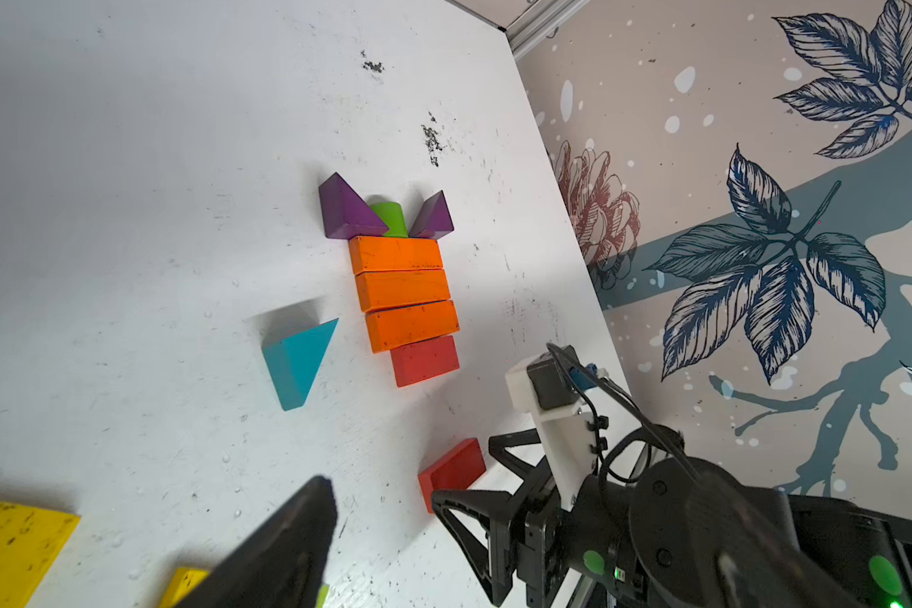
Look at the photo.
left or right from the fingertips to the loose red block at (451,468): left
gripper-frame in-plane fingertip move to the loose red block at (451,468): left by 5 centimeters, down by 20 centimeters
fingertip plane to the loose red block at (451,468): 16 centimeters
